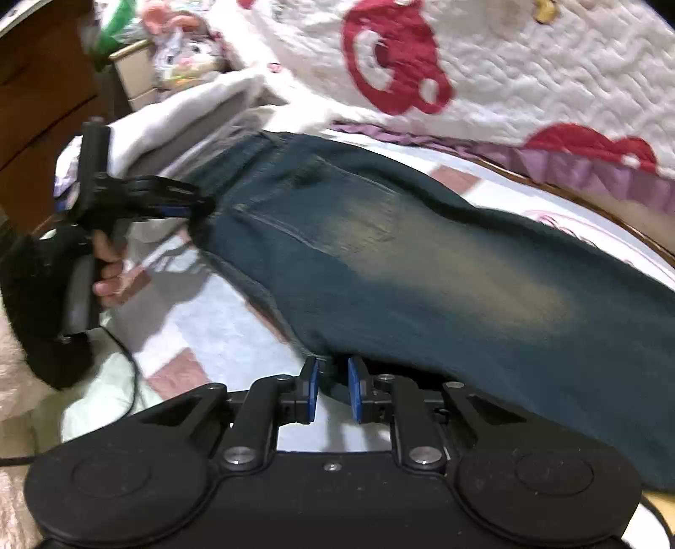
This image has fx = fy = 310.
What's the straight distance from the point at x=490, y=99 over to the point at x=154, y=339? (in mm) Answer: About 489 mm.
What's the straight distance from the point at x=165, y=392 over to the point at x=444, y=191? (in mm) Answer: About 317 mm.
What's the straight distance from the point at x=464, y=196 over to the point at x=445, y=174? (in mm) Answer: About 60 mm.
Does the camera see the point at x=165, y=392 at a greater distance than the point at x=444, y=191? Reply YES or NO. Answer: NO.
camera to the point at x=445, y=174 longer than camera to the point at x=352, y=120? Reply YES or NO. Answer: NO.
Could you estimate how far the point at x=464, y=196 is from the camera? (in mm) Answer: About 348 mm.
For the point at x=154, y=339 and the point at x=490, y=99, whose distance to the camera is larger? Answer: The point at x=490, y=99.
